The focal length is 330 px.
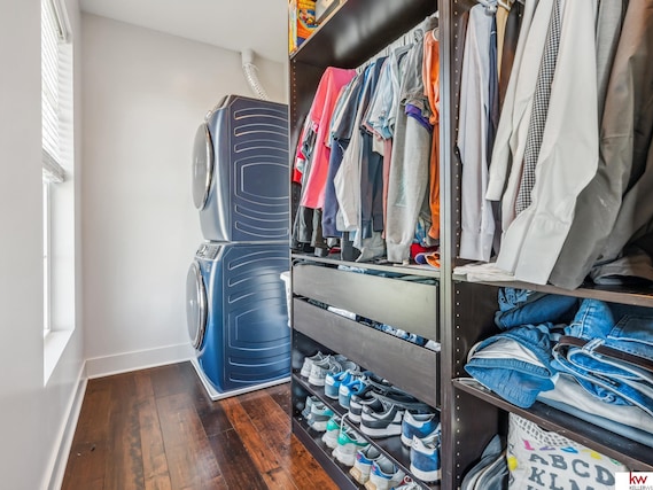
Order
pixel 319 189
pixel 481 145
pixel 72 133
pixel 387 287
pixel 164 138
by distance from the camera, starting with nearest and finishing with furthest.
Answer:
pixel 481 145, pixel 387 287, pixel 319 189, pixel 72 133, pixel 164 138

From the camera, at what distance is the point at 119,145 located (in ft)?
7.88

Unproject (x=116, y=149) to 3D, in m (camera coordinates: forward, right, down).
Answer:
(2.39, -1.54, -0.70)

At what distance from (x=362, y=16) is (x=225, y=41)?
6.02ft

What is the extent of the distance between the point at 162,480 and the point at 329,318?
978 millimetres

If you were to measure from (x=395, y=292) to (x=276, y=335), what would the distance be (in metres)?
1.35

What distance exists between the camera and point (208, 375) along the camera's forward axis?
2112 millimetres

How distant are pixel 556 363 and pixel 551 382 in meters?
0.04

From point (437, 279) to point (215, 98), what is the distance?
2.55 m

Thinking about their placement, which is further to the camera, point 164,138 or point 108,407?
point 164,138

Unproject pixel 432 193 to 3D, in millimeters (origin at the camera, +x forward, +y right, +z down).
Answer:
(988, 308, -152)

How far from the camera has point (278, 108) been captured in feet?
7.13

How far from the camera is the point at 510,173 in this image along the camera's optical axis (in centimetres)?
76

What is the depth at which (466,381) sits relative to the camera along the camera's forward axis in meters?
0.89

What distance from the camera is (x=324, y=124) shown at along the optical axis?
4.49ft

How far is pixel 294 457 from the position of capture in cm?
152

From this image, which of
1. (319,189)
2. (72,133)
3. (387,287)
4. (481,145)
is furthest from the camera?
(72,133)

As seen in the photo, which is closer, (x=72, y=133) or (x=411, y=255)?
(x=411, y=255)

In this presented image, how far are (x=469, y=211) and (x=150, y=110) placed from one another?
2.55m

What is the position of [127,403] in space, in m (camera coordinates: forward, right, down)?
(1.98, -1.20, 0.96)

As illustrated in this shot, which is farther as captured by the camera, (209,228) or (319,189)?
(209,228)

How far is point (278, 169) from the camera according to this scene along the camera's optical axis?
217 cm

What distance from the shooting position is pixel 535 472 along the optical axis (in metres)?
0.85
